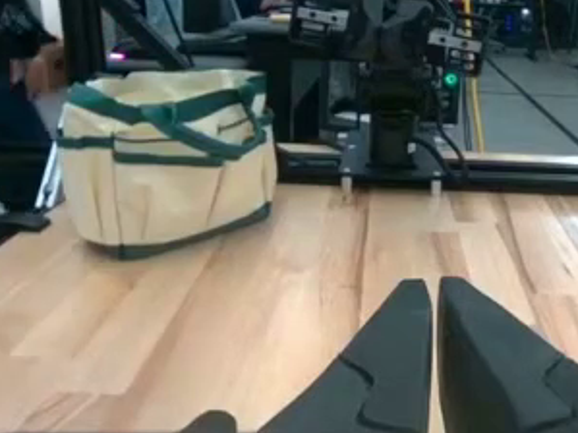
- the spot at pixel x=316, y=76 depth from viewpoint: 142 centimeters
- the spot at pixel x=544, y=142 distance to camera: 421 centimeters
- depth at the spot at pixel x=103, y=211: 56 centimeters
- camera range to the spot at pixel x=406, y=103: 72 centimeters
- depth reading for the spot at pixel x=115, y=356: 44 centimeters
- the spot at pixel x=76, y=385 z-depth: 41 centimeters
